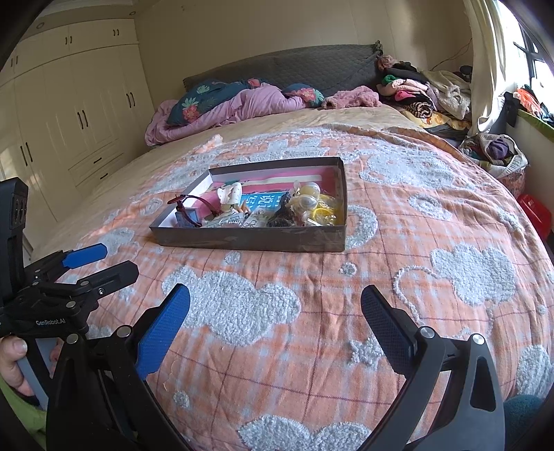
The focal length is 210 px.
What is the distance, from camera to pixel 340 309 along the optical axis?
192 mm

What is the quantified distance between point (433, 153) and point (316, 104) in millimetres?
1180

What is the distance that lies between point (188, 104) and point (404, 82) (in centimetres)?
164.6

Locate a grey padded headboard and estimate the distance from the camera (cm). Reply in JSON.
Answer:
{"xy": [312, 66], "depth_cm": 157.3}

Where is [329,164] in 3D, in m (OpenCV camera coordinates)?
(0.110, -0.127, 0.405)

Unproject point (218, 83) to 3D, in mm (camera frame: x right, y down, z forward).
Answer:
(-478, -1220, 1450)

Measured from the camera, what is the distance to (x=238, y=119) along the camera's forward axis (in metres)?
1.442

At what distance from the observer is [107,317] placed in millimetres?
220

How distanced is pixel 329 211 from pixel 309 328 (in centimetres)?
14.8

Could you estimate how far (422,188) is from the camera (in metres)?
0.324

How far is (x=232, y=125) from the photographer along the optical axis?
4.427 feet

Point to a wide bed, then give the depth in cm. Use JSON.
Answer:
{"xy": [329, 312], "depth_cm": 19.3}

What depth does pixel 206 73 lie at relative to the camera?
1.852 metres

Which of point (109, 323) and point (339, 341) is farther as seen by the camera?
point (109, 323)

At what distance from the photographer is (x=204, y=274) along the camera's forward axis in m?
0.263

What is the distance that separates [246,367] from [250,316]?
5.7cm

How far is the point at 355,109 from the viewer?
1.122 metres

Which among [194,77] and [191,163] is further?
[194,77]

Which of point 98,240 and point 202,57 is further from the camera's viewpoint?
point 202,57
